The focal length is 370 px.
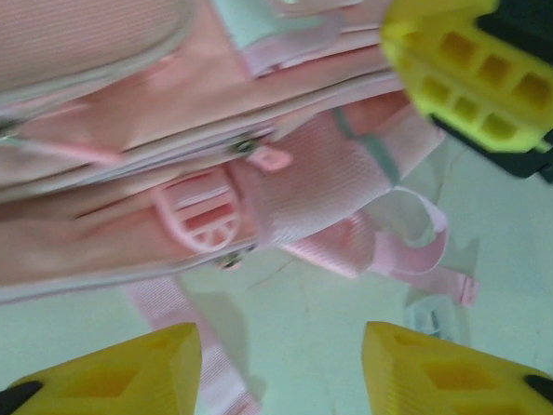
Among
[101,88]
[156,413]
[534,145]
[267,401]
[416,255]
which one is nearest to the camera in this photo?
[156,413]

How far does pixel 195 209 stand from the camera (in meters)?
0.158

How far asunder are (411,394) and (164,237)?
0.118m

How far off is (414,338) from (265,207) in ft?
0.349

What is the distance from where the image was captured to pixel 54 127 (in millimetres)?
131

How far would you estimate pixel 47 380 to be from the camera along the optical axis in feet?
0.214

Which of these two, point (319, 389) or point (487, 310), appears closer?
point (319, 389)

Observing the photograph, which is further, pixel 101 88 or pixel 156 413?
pixel 101 88

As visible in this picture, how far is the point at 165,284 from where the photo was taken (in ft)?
0.680

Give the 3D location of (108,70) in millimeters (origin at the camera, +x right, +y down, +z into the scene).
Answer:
(-62, -51, 133)

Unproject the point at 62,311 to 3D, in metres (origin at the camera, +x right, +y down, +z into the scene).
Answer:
(-0.108, 0.052, 0.184)

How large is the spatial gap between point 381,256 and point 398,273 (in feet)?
0.075

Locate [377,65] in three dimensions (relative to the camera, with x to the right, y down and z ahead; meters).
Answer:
(0.048, -0.067, 0.172)

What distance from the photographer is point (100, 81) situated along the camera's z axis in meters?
0.134

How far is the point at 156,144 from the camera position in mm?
144

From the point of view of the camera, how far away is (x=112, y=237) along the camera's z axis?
14.7cm

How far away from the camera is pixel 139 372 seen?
69 millimetres

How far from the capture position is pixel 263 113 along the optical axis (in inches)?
6.19

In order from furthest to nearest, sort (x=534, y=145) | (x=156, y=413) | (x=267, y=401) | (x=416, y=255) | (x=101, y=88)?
(x=416, y=255), (x=267, y=401), (x=101, y=88), (x=534, y=145), (x=156, y=413)

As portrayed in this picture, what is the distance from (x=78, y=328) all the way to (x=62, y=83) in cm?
12.4

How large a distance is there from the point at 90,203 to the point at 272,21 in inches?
4.16

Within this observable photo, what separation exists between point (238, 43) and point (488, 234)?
0.998 feet
